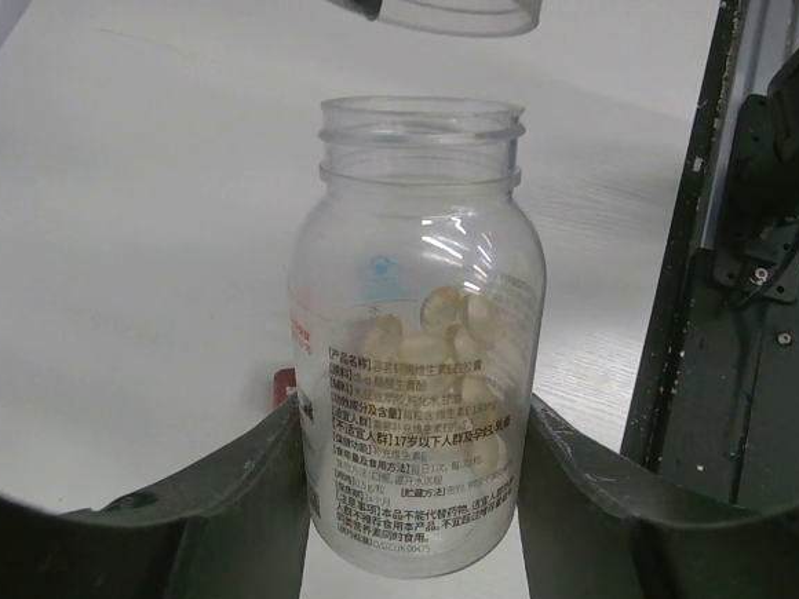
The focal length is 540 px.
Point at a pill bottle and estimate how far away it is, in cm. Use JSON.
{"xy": [418, 269], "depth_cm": 9.0}
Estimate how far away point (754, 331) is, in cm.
43.9
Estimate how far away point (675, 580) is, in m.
0.05
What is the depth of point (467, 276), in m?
0.09
